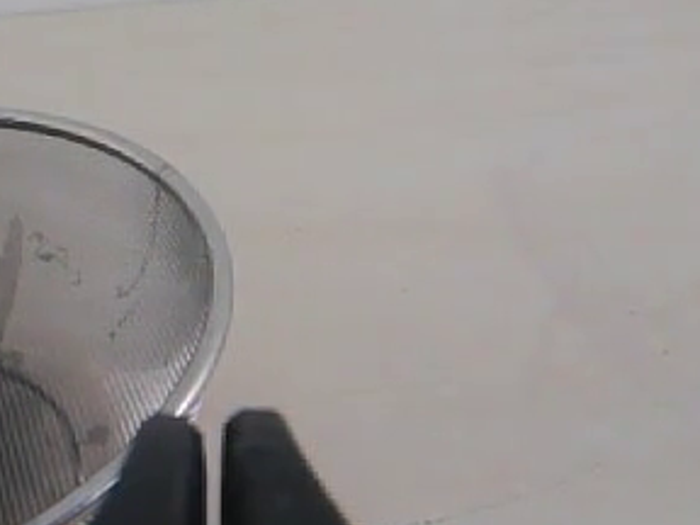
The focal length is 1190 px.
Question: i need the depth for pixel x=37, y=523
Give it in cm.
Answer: 26

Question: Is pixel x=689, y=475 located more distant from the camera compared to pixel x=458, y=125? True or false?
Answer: False.

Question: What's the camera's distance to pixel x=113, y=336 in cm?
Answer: 40

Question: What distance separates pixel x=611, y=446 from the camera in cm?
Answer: 39

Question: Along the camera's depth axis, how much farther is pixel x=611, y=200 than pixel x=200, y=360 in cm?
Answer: 20

